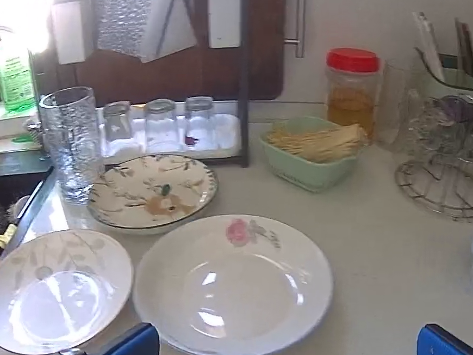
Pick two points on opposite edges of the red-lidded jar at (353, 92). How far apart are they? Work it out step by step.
Real span: about 8.2 cm
Opposite edges: (328, 90), (376, 95)
Span in pixels = sqrt((376 - 328)^2 + (95 - 90)^2) = 48 px
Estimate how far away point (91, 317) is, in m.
0.382
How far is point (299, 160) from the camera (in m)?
0.538
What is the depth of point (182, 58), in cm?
59.7
